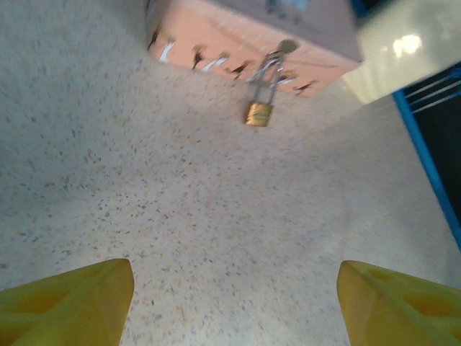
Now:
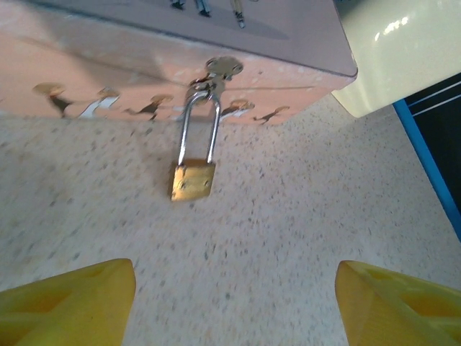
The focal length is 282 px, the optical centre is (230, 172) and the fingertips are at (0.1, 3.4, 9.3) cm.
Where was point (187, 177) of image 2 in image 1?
[257, 110]
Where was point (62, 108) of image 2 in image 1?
[196, 62]
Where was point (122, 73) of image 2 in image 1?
[237, 43]
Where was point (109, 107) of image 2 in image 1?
[219, 65]
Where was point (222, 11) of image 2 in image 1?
[290, 16]
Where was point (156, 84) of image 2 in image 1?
[250, 52]
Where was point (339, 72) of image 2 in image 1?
[352, 58]
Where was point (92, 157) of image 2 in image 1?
[205, 93]
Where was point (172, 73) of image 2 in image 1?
[261, 46]
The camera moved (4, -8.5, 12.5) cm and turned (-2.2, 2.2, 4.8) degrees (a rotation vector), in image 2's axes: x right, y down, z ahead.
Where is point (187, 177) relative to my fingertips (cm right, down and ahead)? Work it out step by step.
Same point in image 1: (257, 110)
Lens distortion: small
Corrected for the turn = (257, 110) rotated by (2.2, -2.2, -4.8) degrees = (241, 97)
Shift in y = 97 - 177 = -80 px
Pixels from centre = 97 - 172 = -75 px
Depth = (focal length * move down - pixels from centre * move ahead) / shift = (282 * (-8.5) - (-75) * 12.5) / (-80) = (-2397 - (-937.5)) / (-80) = -1459.5 / (-80) = 18.2 cm
Right of the camera = (x - centre x) * depth / focal length = (187 - 230) * 18.2 / 282 = -2.8 cm
Down from the camera = (y - centre y) * depth / focal length = (177 - 172) * 18.2 / 282 = 0.3 cm
From the fingertips = (right, down, depth) - fingertips = (-2.8, 0.3, 18.2) - (0.1, 3.4, 9.3) = (-2.9, -3.1, 8.9) cm
Between the fingers? no
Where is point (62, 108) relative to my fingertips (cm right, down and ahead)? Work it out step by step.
Same point in image 1: (196, 62)
Lens distortion: small
Corrected for the turn = (196, 62) rotated by (2.2, -2.2, -4.8) degrees = (175, 52)
Shift in x = 175 - 62 = 113 px
Pixels from centre = 175 - 230 = -55 px
Depth = (focal length * move right - pixels from centre * move ahead) / shift = (282 * 4 - (-55) * 12.5) / 113 = (1128 - (-687.5)) / 113 = 1815.5 / 113 = 16.1 cm
Right of the camera = (x - centre x) * depth / focal length = (62 - 230) * 16.1 / 282 = -9.6 cm
Down from the camera = (y - centre y) * depth / focal length = (108 - 172) * 16.1 / 282 = -3.7 cm
From the fingertips = (right, down, depth) - fingertips = (-9.6, -3.7, 16.1) - (0.1, 3.4, 9.3) = (-9.7, -7.1, 6.8) cm
Between the fingers? no
